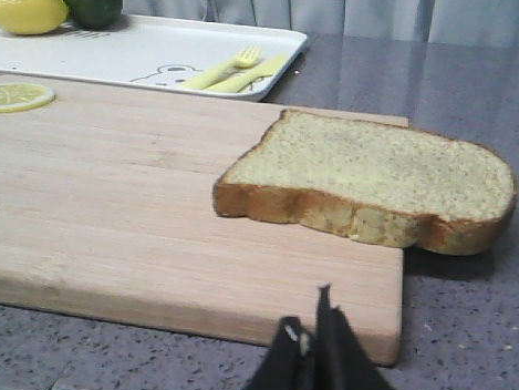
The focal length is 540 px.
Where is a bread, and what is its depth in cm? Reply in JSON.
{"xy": [364, 181], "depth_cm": 27.4}
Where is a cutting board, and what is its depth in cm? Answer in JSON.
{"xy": [83, 216], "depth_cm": 26.4}
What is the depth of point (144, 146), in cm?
34.0
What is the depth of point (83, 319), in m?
0.225
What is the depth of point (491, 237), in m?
0.256
